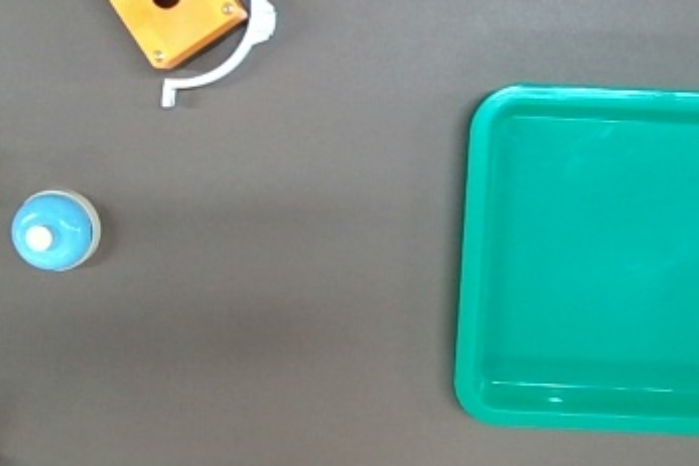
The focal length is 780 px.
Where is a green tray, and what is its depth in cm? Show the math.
Pixel: (683, 258)
Edge pixels: (682, 433), (696, 94)
Size in pixels = sqrt((696 - 682)^2 + (433 - 94)^2) = 339 px
Real size ≈ 26.2 cm
Depth = focal length * real size / size in pixels = 780 * 26.2 / 339 = 60.3 cm
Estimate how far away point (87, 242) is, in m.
0.597
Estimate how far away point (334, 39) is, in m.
0.589
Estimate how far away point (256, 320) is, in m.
0.629
